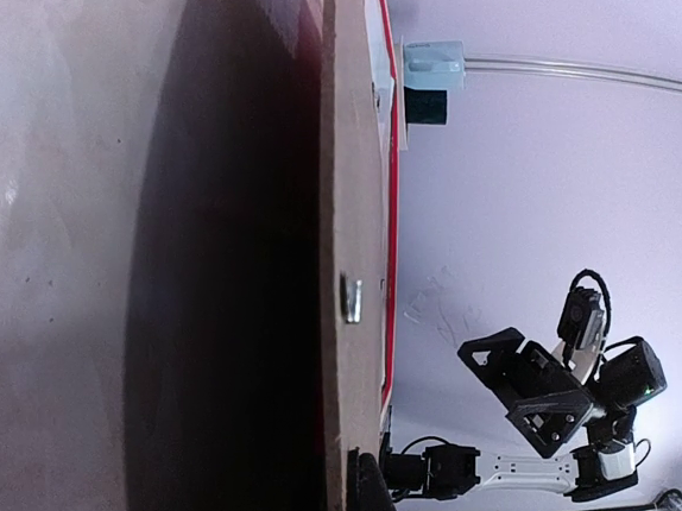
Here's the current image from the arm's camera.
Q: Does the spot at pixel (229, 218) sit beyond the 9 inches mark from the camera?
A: no
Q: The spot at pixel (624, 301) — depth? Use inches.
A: 29.7 inches
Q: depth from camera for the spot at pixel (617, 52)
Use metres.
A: 0.686 metres
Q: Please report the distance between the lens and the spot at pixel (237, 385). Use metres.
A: 0.117 metres
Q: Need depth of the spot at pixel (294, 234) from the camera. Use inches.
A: 6.6 inches
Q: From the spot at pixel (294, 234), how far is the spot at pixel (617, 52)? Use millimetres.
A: 903 millimetres
